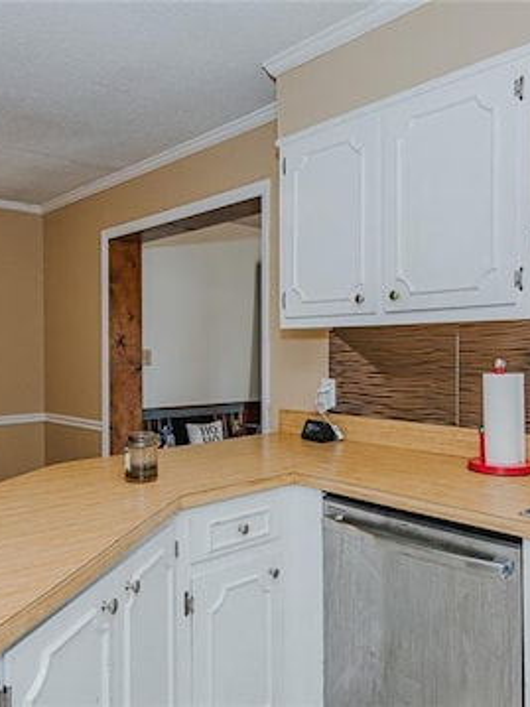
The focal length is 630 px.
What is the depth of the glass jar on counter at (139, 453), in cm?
185.5
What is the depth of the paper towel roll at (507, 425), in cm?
188.1
